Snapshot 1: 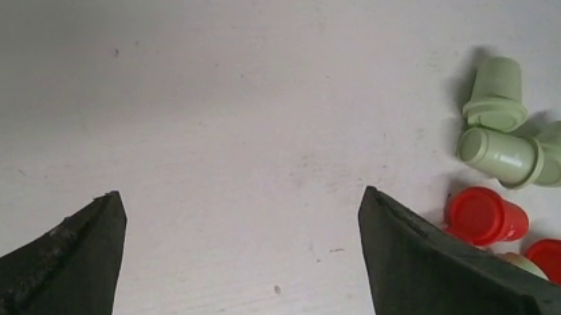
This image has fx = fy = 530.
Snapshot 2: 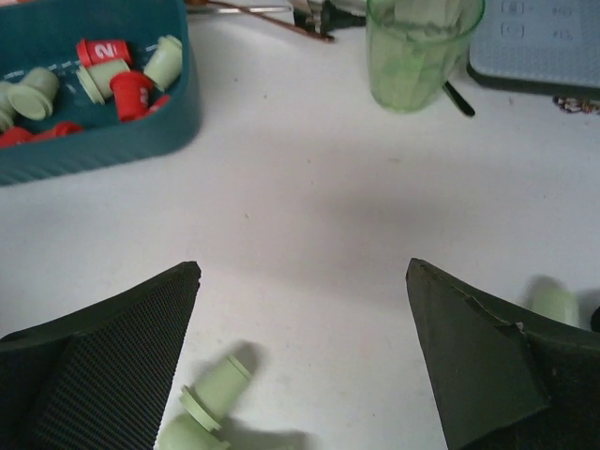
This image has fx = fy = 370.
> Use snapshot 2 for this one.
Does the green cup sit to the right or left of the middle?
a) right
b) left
b
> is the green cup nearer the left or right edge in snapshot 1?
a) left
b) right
b
